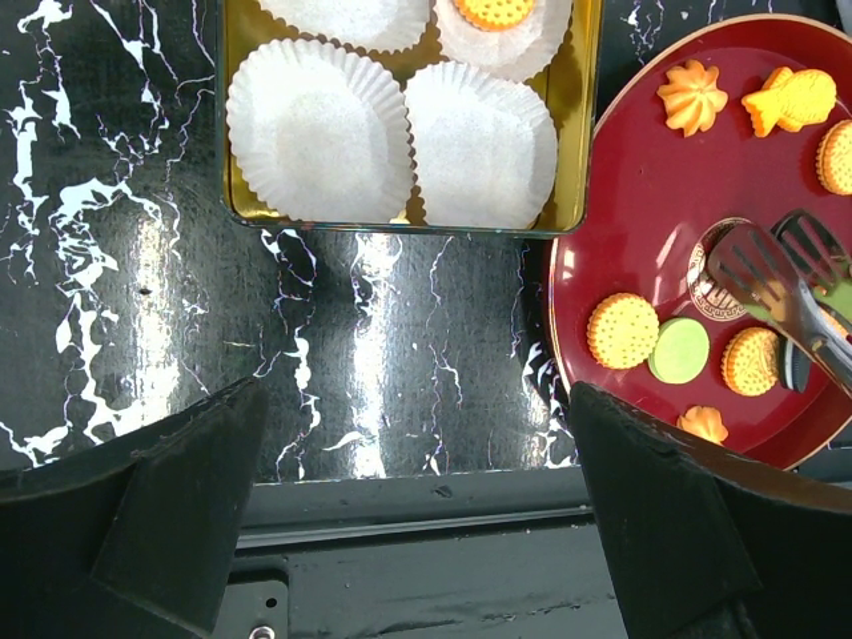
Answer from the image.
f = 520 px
If the picture were mirrored top-to-bottom, would the cookies then sit nearer the bottom edge than the paper cup?
No
If the cookies were pushed directly toward the centre of the photo, which way would it move in the image, right or left?
Left
